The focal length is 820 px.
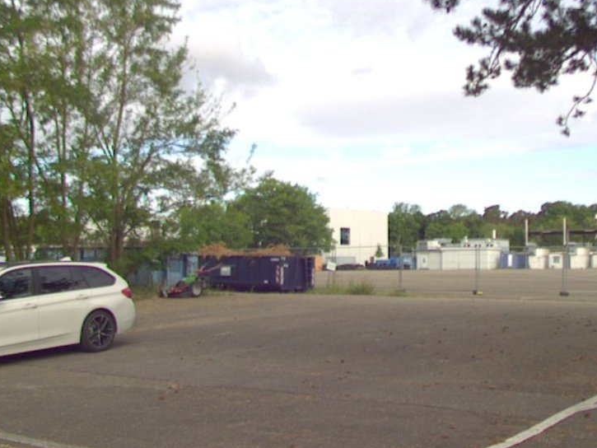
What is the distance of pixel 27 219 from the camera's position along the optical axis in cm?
2286

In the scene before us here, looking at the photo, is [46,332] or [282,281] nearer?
[46,332]

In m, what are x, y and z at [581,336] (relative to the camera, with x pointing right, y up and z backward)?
(4.58, -1.77, -13.19)

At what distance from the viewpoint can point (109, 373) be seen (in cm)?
1073

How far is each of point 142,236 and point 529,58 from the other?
1709 cm

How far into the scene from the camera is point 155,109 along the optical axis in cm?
2498

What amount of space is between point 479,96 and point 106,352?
6.83 metres

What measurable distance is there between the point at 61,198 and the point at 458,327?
550 inches

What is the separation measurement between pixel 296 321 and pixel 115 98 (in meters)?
13.2

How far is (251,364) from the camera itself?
444 inches

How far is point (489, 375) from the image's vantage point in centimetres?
981

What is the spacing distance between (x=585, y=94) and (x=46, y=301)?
8.35m

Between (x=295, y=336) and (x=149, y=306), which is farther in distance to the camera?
(x=149, y=306)

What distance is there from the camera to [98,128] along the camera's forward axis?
24369mm

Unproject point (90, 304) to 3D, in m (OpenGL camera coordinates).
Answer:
(-3.23, -1.21, -12.78)

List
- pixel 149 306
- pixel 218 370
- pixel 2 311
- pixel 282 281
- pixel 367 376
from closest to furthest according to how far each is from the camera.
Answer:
pixel 367 376, pixel 218 370, pixel 2 311, pixel 149 306, pixel 282 281

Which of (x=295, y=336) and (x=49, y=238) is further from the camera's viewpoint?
(x=49, y=238)

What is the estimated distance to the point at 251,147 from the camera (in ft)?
86.4

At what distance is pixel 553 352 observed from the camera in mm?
11589

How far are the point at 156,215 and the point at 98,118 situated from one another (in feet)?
11.1

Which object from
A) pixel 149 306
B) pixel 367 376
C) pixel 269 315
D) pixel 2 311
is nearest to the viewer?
pixel 367 376

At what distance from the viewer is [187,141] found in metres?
26.3

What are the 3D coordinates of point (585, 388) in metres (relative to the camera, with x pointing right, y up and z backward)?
(3.02, -1.69, -8.58)
